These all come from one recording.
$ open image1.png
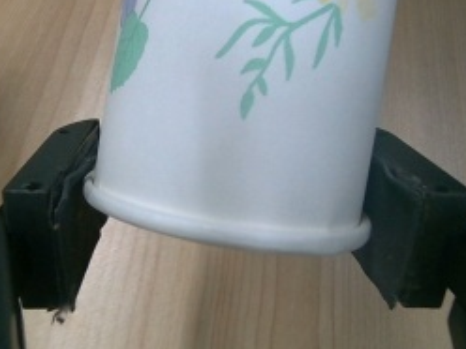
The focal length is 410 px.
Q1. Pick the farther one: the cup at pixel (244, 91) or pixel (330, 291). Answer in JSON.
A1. {"estimate": "pixel (330, 291)"}

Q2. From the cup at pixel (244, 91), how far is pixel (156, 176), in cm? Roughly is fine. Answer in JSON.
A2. {"estimate_cm": 2}

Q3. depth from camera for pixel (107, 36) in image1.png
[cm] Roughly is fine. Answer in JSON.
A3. {"estimate_cm": 21}

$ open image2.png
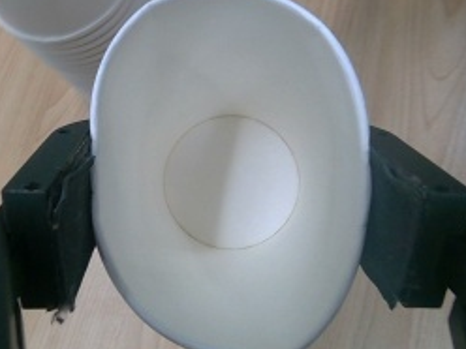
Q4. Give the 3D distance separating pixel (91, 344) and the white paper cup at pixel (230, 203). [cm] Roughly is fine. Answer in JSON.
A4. {"estimate_cm": 15}

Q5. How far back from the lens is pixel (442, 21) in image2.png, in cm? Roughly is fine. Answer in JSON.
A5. {"estimate_cm": 26}

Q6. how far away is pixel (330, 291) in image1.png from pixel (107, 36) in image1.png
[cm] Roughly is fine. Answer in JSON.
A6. {"estimate_cm": 17}

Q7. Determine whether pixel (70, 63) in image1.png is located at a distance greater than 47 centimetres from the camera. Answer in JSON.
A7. {"estimate": false}

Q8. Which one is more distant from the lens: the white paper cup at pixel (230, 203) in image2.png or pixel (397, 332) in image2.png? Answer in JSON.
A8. {"estimate": "pixel (397, 332) in image2.png"}

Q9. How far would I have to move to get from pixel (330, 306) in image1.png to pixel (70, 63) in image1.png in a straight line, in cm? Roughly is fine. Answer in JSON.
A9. {"estimate_cm": 17}

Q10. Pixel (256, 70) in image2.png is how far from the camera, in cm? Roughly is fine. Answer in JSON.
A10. {"estimate_cm": 12}

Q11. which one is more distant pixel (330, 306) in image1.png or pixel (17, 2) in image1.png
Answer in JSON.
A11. {"estimate": "pixel (17, 2) in image1.png"}

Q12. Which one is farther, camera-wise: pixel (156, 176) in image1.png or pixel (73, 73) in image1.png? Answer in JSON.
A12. {"estimate": "pixel (73, 73) in image1.png"}

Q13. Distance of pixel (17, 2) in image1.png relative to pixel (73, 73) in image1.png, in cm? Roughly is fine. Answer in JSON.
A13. {"estimate_cm": 7}

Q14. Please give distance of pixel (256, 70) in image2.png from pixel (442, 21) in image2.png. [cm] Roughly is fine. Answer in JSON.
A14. {"estimate_cm": 19}

